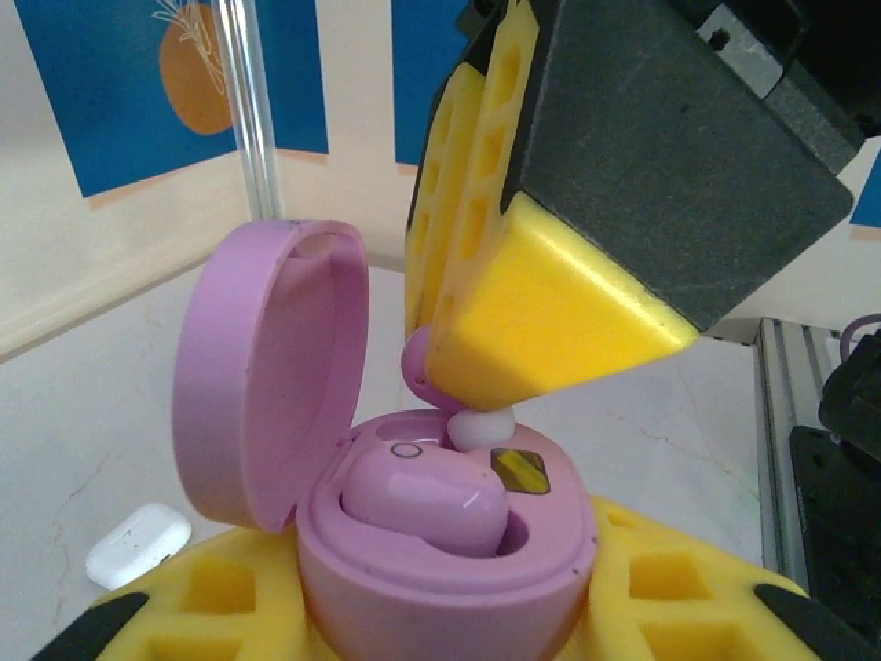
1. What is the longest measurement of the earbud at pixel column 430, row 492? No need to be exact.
2 centimeters
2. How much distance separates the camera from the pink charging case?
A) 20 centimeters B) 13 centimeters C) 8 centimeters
C
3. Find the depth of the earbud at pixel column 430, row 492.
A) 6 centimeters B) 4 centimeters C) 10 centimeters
A
